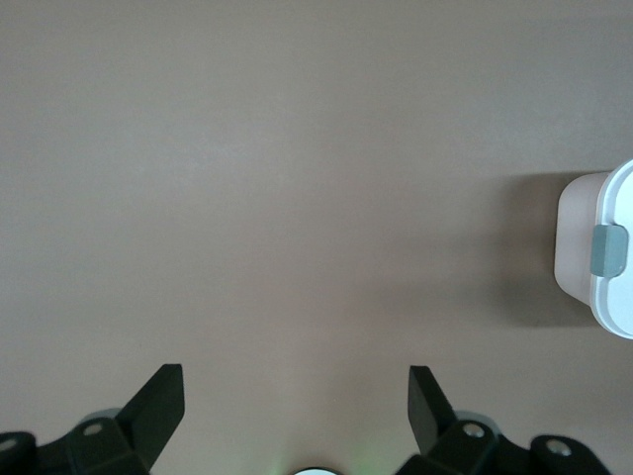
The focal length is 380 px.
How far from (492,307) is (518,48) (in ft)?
1.357

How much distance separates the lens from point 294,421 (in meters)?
0.683

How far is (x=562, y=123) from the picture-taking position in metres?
0.602

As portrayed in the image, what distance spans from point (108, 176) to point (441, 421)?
66.4 cm

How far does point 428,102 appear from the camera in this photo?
0.602 metres

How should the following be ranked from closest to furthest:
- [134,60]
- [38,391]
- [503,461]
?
[503,461]
[134,60]
[38,391]

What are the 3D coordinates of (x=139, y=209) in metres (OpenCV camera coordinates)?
(-0.299, -0.054, 0.636)

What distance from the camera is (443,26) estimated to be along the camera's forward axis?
1.922ft

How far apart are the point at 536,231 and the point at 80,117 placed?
768 millimetres

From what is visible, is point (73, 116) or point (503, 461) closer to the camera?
point (503, 461)

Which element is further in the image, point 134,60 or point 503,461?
point 134,60

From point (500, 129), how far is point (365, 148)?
0.712 ft

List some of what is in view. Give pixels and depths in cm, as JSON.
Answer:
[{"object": "box", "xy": [603, 247], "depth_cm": 46.7}]

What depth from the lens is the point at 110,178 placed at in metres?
0.630

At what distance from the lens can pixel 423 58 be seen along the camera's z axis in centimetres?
59.3

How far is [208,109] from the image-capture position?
611mm

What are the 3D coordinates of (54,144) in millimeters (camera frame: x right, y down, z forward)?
(-435, -159, 624)

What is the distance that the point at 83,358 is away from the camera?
0.676 meters
